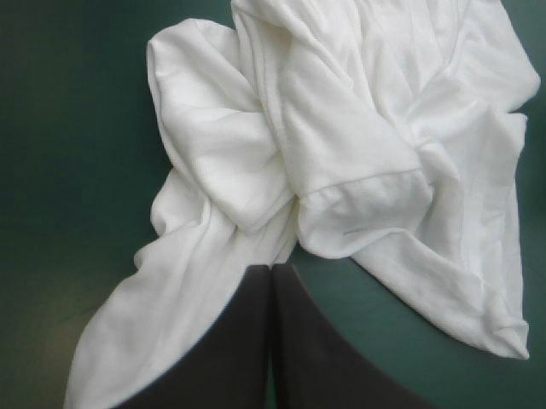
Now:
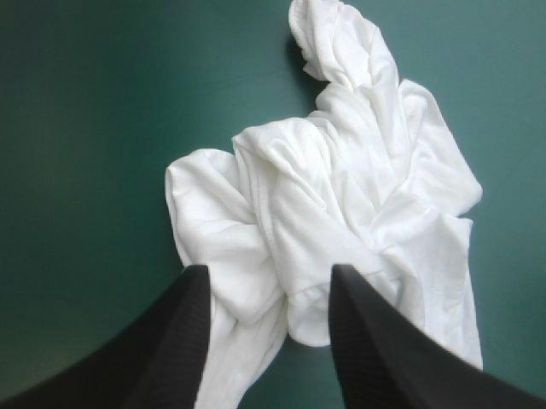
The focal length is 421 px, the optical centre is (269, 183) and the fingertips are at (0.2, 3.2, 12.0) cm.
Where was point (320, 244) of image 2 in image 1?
[343, 133]
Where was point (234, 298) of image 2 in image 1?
[232, 201]
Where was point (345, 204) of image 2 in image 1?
[377, 83]
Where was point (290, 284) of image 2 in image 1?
[303, 182]
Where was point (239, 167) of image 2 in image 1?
[240, 39]
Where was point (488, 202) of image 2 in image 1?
out of view
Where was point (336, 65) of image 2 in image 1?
out of view
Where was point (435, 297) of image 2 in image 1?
[473, 208]
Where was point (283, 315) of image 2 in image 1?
[293, 221]
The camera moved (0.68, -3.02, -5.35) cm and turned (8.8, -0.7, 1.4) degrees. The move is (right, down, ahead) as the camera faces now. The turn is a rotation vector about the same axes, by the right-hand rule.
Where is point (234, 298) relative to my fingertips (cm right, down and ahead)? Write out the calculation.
Same point in image 1: (232, 201)
Lens distortion: small
Corrected for the turn = (232, 201) rotated by (-8.8, 0.7, -1.4) degrees = (238, 268)
Disparity in y = 268 - 298 = -30 px
Pixels from centre = 268 - 183 = 85 px
Depth = (focal length * move down - pixels from centre * move ahead) / disparity = (421 * (-3.02) - 85 * (-5.35)) / (-30) = (-1271.42 - (-454.75)) / (-30) = -816.67 / (-30) = 27.2 cm
Right of the camera = (x - centre x) * depth / focal length = (234 - 269) * 27.2 / 421 = -2.3 cm
Down from the camera = (y - centre y) * depth / focal length = (298 - 183) * 27.2 / 421 = 7.4 cm
From the fingertips = (right, down, depth) - fingertips = (-2.3, 7.4, 27.2) - (0.2, 3.2, 12.0) = (-2.5, 4.2, 15.2) cm
Between the fingers? no
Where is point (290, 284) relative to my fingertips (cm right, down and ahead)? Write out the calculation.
Same point in image 1: (303, 182)
Lens distortion: small
Corrected for the turn = (303, 182) rotated by (-8.8, 0.7, -1.4) degrees = (309, 246)
Disparity in y = 246 - 284 = -38 px
Pixels from centre = 246 - 183 = 63 px
Depth = (focal length * move down - pixels from centre * move ahead) / disparity = (421 * (-3.02) - 63 * (-5.35)) / (-38) = (-1271.42 - (-337.05)) / (-38) = -934.37 / (-38) = 24.6 cm
Right of the camera = (x - centre x) * depth / focal length = (290 - 269) * 24.6 / 421 = 1.2 cm
Down from the camera = (y - centre y) * depth / focal length = (284 - 183) * 24.6 / 421 = 5.9 cm
From the fingertips = (right, down, depth) - fingertips = (1.2, 5.9, 24.6) - (0.2, 3.2, 12.0) = (1.0, 2.7, 12.6) cm
Between the fingers? no
